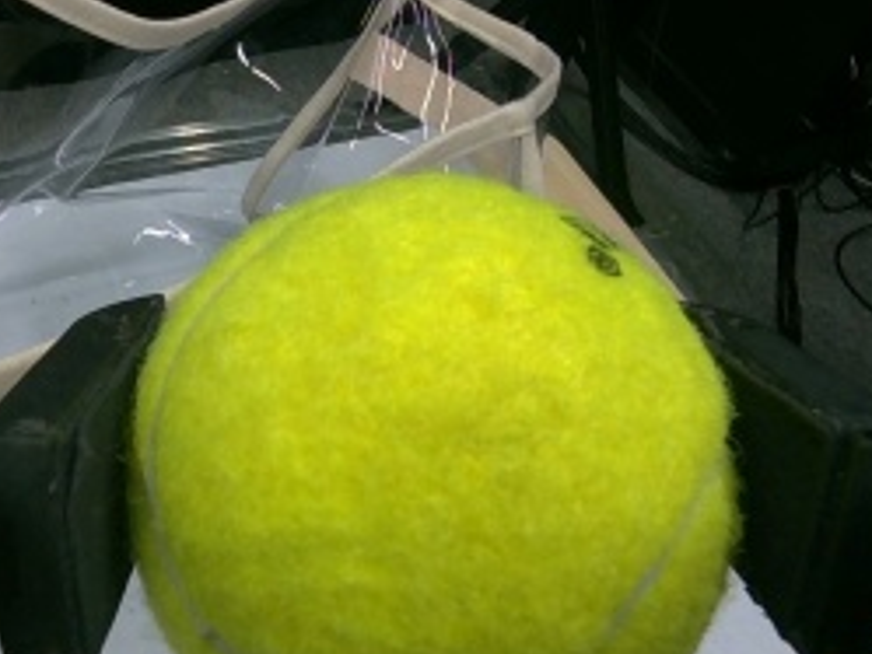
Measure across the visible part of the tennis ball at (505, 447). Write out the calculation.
Physical size ≈ 5.9 cm
Edges: (131, 447), (726, 447)
Apparent size = 726 - 131 = 595 px
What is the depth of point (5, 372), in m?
0.13
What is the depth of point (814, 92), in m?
1.36
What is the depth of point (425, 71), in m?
0.36
